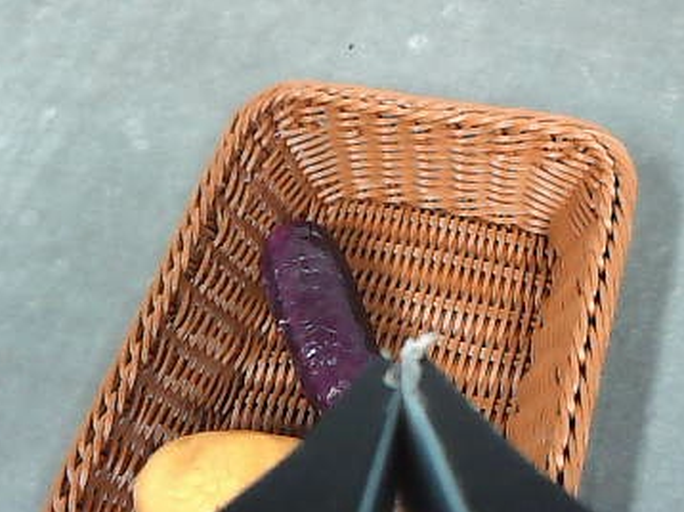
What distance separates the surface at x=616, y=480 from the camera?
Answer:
36.8 centimetres.
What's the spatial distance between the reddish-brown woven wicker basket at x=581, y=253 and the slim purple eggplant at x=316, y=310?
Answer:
11.7 centimetres.
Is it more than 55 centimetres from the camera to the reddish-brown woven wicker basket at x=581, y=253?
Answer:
No.
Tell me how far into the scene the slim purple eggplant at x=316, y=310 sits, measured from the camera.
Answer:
37.6 centimetres.
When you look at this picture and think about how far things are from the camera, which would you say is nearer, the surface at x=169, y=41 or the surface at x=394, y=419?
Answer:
The surface at x=394, y=419.
